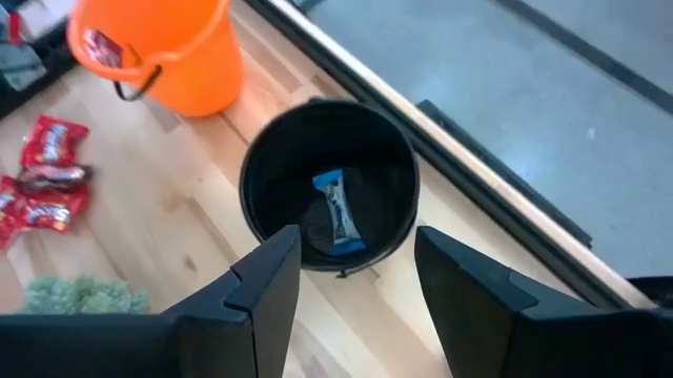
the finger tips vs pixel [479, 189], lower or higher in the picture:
lower
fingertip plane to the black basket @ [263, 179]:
19.9 centimeters
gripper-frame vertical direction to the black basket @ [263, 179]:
down
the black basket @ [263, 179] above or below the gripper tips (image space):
above
